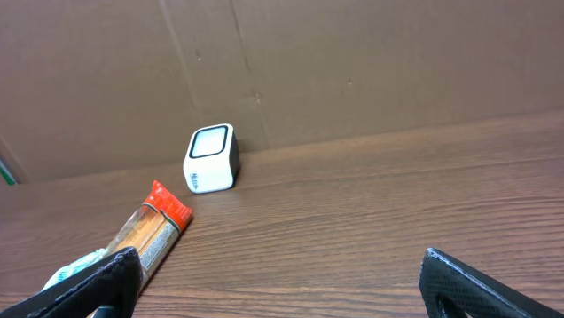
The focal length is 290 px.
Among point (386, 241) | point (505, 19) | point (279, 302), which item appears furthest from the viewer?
point (505, 19)

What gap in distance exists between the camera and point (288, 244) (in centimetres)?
36.7

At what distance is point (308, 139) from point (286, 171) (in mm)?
129

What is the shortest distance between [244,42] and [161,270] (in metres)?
0.44

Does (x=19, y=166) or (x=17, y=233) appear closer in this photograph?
(x=17, y=233)

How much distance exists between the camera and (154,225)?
0.40 metres

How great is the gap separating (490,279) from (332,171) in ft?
1.44

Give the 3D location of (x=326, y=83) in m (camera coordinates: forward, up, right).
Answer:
(0.583, 0.152, 0.091)

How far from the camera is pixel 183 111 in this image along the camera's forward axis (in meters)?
0.67

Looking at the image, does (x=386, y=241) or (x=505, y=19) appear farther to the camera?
(x=505, y=19)

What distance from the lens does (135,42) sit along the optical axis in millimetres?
612

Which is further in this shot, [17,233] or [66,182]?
[66,182]

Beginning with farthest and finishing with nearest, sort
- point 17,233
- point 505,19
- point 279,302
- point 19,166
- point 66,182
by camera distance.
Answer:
point 19,166
point 66,182
point 17,233
point 505,19
point 279,302

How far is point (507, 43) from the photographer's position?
49.9cm

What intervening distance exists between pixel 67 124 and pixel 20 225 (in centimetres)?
27.5

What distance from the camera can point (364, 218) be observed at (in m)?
0.38

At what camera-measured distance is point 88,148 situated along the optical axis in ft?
2.52

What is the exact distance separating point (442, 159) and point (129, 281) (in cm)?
48.9

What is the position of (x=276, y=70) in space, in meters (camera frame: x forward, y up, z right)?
(0.588, 0.181, -0.012)

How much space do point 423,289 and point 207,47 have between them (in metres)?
0.60

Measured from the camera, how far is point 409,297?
0.27m

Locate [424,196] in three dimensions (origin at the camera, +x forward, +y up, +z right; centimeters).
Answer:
(39.4, -5.2, 19.5)

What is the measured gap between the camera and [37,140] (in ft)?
2.59
